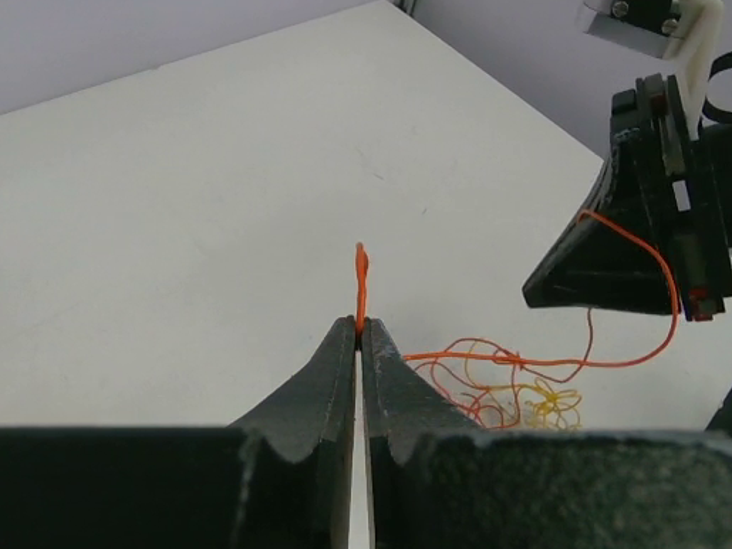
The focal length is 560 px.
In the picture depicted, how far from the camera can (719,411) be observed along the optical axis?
21.27 inches

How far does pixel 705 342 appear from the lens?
1.925 feet

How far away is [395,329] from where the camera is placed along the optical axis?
51.7 centimetres

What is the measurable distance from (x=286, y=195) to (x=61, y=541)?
1.875 feet

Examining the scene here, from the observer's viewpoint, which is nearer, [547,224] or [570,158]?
[547,224]

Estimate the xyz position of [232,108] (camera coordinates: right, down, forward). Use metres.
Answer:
(-0.157, -0.195, 0.652)

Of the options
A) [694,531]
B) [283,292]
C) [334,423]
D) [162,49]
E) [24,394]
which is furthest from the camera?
[162,49]

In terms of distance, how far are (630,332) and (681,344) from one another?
0.189ft

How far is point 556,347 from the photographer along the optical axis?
21.37 inches

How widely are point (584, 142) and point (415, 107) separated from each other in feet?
0.87

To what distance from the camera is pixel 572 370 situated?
0.53 meters

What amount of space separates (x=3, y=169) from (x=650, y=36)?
0.56 meters

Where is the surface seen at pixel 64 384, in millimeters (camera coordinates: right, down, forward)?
(-232, 85, 427)

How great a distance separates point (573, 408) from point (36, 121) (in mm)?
610

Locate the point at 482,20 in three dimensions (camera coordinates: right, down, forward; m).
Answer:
(0.176, -0.383, 0.832)

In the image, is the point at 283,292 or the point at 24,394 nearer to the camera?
the point at 24,394

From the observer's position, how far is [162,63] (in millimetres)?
674

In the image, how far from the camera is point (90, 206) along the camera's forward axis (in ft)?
1.74

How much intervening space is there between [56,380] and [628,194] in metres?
0.42

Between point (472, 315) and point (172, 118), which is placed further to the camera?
point (172, 118)

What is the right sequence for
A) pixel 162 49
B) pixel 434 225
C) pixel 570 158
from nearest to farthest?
pixel 434 225 < pixel 162 49 < pixel 570 158

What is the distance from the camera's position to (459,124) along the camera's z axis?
28.53 inches

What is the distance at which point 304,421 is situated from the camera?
8.0 cm
